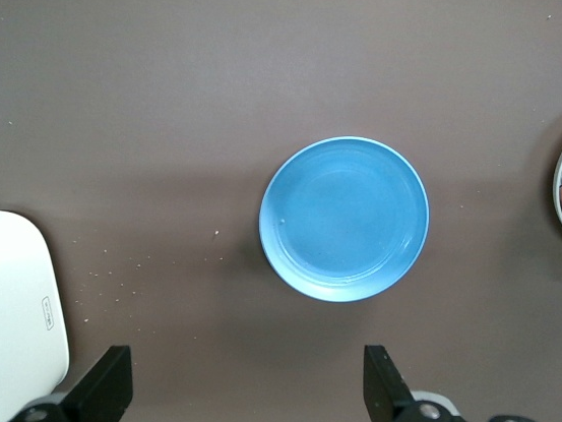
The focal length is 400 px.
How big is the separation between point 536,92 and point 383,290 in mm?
297

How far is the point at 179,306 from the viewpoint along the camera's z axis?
1.616ft

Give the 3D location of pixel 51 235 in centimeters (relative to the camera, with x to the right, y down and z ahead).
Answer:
(-27.2, 2.9, 45.8)

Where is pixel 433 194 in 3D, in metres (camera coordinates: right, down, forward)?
(0.187, -0.020, 0.486)

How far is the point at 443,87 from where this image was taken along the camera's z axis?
45.6 cm

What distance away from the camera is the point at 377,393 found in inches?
5.10

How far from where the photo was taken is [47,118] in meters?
0.427

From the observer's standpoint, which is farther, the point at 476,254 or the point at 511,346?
the point at 511,346

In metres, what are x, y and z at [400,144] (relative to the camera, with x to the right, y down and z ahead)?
(0.142, -0.079, 0.468)

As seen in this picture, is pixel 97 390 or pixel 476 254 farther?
pixel 476 254

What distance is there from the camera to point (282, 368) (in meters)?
0.525

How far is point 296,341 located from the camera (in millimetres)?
517

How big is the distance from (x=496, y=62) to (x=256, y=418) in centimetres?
54.3

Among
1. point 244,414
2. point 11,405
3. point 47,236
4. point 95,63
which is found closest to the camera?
point 11,405

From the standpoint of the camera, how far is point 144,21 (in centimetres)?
41.3

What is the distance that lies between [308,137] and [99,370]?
1.207ft

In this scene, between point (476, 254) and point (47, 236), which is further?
point (476, 254)

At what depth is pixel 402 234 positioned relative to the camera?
0.480 m

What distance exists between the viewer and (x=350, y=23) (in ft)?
1.416

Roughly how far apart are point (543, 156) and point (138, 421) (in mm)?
624

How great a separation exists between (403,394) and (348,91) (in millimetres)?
385

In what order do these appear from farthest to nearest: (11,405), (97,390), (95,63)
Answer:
(95,63), (11,405), (97,390)

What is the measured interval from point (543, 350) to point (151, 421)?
0.546m
